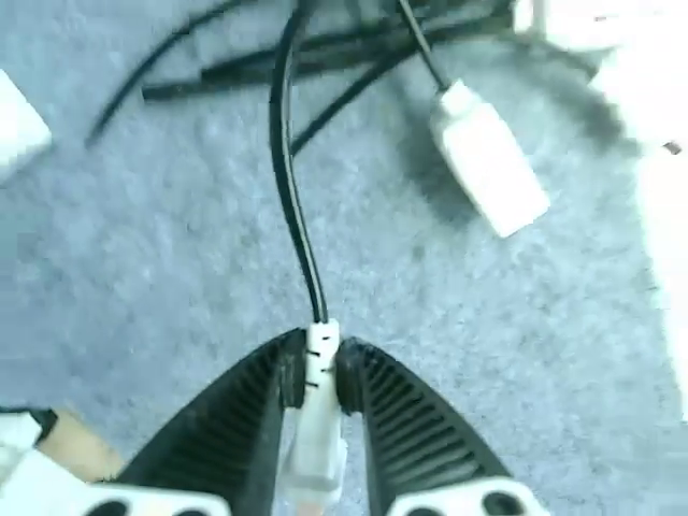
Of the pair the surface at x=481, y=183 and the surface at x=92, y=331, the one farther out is the surface at x=92, y=331.
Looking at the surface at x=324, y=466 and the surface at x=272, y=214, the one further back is the surface at x=272, y=214.
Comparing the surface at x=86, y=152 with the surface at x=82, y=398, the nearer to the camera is the surface at x=86, y=152.
